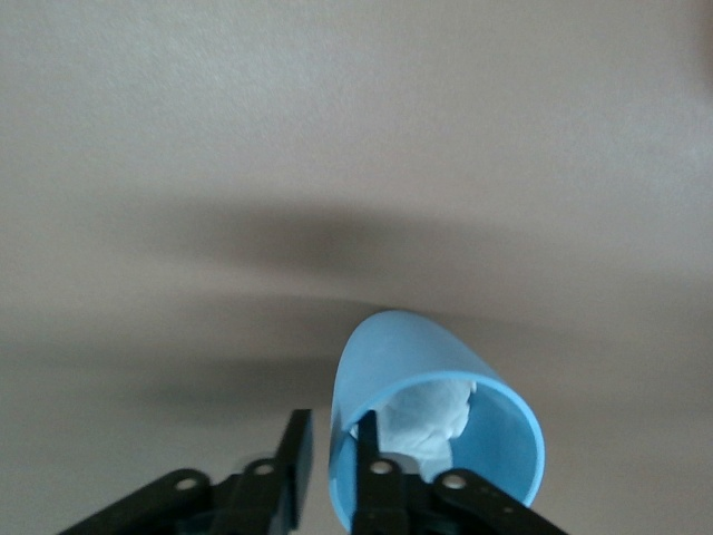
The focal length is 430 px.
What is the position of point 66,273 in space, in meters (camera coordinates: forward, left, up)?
(0.215, 0.147, -0.001)

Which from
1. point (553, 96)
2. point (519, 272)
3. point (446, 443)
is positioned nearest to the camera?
point (446, 443)

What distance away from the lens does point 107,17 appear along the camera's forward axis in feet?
0.612

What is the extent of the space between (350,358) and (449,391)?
5.1 cm

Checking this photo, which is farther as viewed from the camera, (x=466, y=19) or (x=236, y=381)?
(x=236, y=381)

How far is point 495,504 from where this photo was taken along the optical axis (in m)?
0.100

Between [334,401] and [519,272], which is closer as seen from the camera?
[334,401]

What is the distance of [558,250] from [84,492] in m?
0.314

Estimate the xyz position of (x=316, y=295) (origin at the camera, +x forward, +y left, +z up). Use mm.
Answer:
(240, 24, -13)

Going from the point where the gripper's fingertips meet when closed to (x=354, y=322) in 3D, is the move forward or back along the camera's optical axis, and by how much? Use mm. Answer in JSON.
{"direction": "forward", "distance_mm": 83}

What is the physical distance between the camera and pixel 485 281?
0.253 m

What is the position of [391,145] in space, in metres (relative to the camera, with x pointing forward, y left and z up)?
(0.222, -0.016, 0.065)

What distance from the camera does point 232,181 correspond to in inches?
8.45

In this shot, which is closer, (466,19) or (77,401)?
(466,19)

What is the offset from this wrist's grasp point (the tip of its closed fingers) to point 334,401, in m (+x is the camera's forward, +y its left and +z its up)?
(0.019, 0.000, 0.007)

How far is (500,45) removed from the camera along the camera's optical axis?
8.47 inches

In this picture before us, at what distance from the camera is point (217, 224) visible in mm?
220

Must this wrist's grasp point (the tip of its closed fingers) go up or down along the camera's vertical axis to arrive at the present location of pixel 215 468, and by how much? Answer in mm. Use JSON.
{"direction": "down", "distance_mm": 57}

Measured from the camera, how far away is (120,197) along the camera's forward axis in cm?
20.9

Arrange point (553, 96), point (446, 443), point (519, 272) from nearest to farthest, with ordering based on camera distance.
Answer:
point (446, 443), point (553, 96), point (519, 272)

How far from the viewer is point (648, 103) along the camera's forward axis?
23.6cm

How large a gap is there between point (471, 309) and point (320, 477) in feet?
0.477

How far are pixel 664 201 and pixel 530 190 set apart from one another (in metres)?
0.088

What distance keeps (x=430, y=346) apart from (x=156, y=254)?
0.473ft

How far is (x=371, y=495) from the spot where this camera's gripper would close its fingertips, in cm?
6.4

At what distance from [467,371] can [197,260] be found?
0.481ft

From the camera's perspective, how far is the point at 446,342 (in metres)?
0.198
